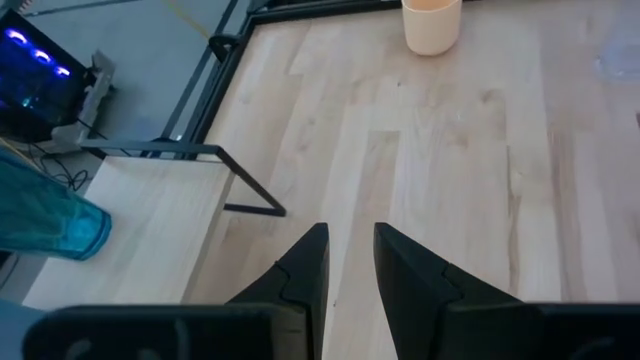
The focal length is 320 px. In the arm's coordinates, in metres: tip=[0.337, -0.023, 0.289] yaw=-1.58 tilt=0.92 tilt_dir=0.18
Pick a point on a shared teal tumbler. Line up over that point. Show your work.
Shared teal tumbler: at (54, 225)
Where the gripper would land: (396, 335)
Gap right in the image ≈ -0.297 m
Gap up in the image ≈ 0.080 m
Image right, in the arm's axes = (cos(yaw), sin(yaw)) = (cos(-1.58), sin(-1.58)) = (-0.009, -1.000)
Image up, in the arm's axes = (-sin(yaw), cos(yaw)) = (1.000, -0.009)
Move = gap right · image right + gap up · image up = -0.297 · (-0.009, -1.000) + 0.080 · (1.000, -0.009) = (0.083, 0.296) m
Goal = tip + move = (0.337, -0.023) + (0.083, 0.296) = (0.420, 0.273) m
Distance to move = √(0.083² + 0.296²) = 0.307 m
Lined up before moving (within 0.02 m)? 0.307 ≥ 0.02, so no
